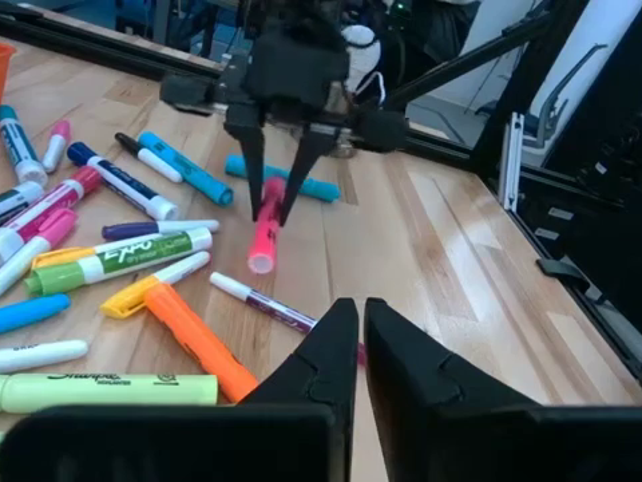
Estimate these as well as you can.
[request] Seen from the wrist camera, if the arm fetches the pale green marker at pixel x=59, y=279 and brings it back to the gripper's starting point, is the trip out a move to the left?
[reply] yes
[request] Relative to the pink marker at pixel x=261, y=252, is a leftward gripper move in the camera view a move away from or toward it?
[reply] toward
[request] Looking from the camera, where would a wedge on the pale green marker at pixel x=59, y=279 stop it from drifting sideways into the pink marker at pixel x=261, y=252, left or right?
[reply] right
